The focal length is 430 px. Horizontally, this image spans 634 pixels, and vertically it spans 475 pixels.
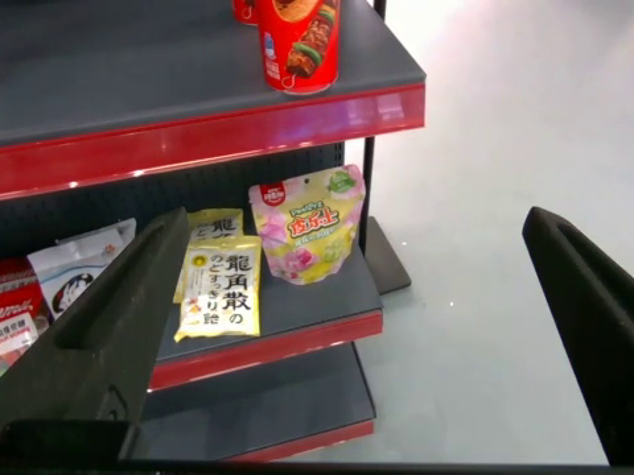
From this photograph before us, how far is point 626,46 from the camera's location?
7.689 feet

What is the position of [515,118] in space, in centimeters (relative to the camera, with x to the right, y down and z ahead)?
(89.9, -54.2, 197.1)

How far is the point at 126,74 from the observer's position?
0.416m

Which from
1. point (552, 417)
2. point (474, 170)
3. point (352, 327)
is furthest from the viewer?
point (474, 170)

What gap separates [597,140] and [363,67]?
1.924m

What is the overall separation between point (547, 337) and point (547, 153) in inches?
34.35

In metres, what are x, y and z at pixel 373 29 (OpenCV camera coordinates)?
(0.061, -0.226, 0.475)

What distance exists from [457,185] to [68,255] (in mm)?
1402

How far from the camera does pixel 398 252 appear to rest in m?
1.531

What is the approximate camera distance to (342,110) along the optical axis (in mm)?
398

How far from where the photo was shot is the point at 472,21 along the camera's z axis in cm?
243.0

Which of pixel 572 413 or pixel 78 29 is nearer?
pixel 78 29

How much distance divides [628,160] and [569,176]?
1.004ft

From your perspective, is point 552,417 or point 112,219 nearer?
point 112,219

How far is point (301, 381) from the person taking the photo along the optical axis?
42.60 inches

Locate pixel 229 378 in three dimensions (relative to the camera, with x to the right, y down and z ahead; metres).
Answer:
(-0.216, 0.347, 1.085)

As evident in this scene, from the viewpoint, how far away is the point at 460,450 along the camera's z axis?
1.148 meters

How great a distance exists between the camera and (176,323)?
28.26 inches

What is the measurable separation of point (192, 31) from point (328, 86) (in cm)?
19.3

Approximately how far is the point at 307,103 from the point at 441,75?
197.3 centimetres

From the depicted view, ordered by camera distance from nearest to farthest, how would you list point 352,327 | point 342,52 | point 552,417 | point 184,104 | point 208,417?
1. point 184,104
2. point 342,52
3. point 352,327
4. point 208,417
5. point 552,417

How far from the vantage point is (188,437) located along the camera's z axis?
101.0 centimetres

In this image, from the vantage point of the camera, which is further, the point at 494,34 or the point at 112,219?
the point at 494,34
